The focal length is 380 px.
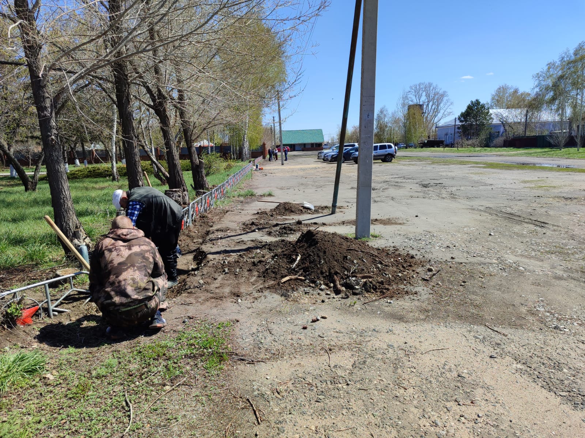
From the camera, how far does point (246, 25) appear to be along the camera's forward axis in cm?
612

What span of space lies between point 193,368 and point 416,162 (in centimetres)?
3292

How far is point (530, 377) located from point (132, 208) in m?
4.67

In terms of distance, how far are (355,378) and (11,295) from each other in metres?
3.96

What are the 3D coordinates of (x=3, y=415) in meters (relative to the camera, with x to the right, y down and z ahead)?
(-1.99, 1.36, 2.64)

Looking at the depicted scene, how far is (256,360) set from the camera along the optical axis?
3387mm

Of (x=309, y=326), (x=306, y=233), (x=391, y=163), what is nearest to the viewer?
(x=309, y=326)

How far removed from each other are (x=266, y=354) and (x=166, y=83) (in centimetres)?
771

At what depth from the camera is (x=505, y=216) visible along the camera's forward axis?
9203 millimetres

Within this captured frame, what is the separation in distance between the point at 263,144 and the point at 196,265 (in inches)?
2435

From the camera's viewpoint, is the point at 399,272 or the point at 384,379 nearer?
the point at 384,379

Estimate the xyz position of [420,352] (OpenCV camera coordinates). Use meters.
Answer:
(1.16, 1.21, 3.47)

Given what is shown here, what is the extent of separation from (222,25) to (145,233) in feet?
12.5

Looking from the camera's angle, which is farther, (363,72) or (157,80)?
(157,80)

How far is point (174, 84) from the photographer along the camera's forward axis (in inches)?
340

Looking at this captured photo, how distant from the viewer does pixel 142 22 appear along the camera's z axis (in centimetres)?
505

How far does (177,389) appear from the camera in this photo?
9.73 feet

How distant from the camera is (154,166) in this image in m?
18.6

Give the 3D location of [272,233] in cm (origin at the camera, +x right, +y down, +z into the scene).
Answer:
(-42, 31, 802)

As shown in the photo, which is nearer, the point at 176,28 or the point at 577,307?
the point at 577,307

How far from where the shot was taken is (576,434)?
2451 millimetres

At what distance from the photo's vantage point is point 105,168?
100ft

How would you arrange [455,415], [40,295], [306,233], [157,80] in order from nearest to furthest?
[455,415]
[40,295]
[306,233]
[157,80]
